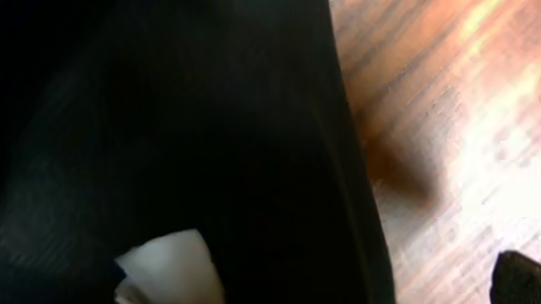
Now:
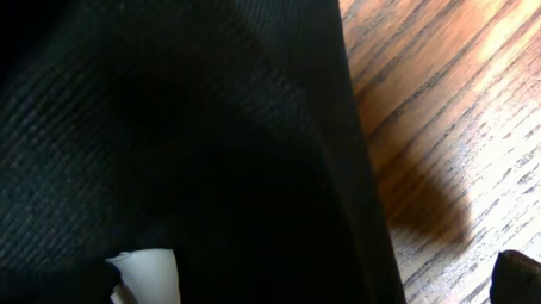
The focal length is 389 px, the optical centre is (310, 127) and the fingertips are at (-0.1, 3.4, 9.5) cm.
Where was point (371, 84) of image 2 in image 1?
[357, 66]
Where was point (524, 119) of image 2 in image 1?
[499, 99]
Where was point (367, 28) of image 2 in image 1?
[353, 13]
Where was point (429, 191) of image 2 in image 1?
[410, 167]
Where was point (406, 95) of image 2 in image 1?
[390, 77]
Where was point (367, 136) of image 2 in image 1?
[354, 117]
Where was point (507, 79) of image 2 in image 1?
[482, 61]
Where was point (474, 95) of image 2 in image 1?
[453, 77]
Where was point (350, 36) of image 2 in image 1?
[338, 21]
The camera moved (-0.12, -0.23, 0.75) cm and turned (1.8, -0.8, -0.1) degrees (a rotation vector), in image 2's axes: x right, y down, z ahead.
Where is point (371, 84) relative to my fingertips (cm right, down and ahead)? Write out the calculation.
In image 1: (357, 66)
Lens distortion: small
Corrected for the turn = (357, 66) rotated by (-1.8, 0.8, 0.1) degrees = (362, 78)
Parallax in x = 362 - 371 = -9 px, too small to triangulate
Estimated depth: about 9.8 cm
Right of the camera = (x - centre x) * depth / focal length = (371 - 310) * 9.8 / 389 = 1.5 cm
Down from the camera = (y - centre y) * depth / focal length = (84 - 127) * 9.8 / 389 = -1.1 cm
Offset = (right, down, depth) - fingertips = (1.5, -1.1, 9.8) - (-0.1, 3.4, 9.5) = (1.6, -4.5, 0.3) cm
Is that point where the fingertips would close? no
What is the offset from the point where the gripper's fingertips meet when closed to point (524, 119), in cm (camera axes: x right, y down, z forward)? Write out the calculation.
In image 1: (499, 99)
Lens distortion: small
Corrected for the turn = (499, 99) rotated by (-1.8, 0.8, 0.1) degrees = (505, 111)
Parallax in x = 505 - 524 = -19 px
Pixels from centre = 505 - 310 = 195 px
Depth = (focal length * move right - pixels from centre * move ahead) / parallax = (389 * (-0.12) - 195 * 0.75) / (-19) = (-46.68 - 146.25) / (-19) = -192.93 / (-19) = 10.2 cm
Right of the camera = (x - centre x) * depth / focal length = (524 - 310) * 10.2 / 389 = 5.6 cm
Down from the camera = (y - centre y) * depth / focal length = (119 - 127) * 10.2 / 389 = -0.2 cm
Offset = (right, down, depth) - fingertips = (5.6, -0.2, 10.2) - (-0.1, 3.4, 9.5) = (5.7, -3.6, 0.7) cm
Is that point where the fingertips would close? no
